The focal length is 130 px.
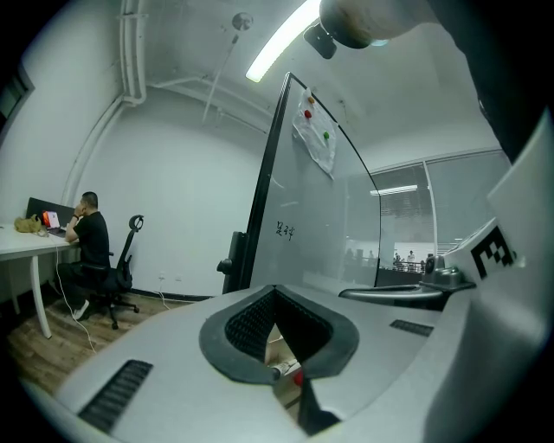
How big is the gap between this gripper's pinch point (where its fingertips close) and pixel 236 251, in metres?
0.103

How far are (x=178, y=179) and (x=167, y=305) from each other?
71.84 inches

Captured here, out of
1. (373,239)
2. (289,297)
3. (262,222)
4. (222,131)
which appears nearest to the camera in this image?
(289,297)

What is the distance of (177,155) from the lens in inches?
62.80

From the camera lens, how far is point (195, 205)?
5.868ft

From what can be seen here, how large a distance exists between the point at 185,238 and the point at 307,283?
6.507ft

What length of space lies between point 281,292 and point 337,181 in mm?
436

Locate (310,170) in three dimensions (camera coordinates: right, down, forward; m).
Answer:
(0.091, -0.136, 0.322)

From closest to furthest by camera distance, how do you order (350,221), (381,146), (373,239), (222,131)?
1. (350,221)
2. (373,239)
3. (381,146)
4. (222,131)

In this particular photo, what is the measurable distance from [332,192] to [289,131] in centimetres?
22.6

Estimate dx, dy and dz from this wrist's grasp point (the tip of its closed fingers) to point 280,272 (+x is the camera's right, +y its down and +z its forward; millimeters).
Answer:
(1, 46, 139)

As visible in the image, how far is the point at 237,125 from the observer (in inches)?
86.23

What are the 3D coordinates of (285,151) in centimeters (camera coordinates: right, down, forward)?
(2.1, -15.5, 26.7)

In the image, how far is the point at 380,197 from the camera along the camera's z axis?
1045mm

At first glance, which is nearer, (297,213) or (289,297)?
(289,297)

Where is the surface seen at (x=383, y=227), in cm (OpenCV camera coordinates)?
(146.2, 7.0, 148.5)

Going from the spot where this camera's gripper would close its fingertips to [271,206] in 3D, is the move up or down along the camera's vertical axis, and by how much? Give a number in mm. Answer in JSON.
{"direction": "up", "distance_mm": 83}

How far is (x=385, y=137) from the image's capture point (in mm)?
1581

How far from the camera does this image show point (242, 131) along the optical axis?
2.257 metres

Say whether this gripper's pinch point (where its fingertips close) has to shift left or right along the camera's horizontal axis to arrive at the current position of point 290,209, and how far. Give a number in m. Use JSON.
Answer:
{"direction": "right", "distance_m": 0.023}

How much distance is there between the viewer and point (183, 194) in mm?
1684

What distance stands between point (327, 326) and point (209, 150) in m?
2.511

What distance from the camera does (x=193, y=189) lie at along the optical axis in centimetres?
176.6

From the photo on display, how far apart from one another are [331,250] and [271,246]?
23.0 centimetres

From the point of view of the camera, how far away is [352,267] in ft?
1.676

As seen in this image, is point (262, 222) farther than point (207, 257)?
No
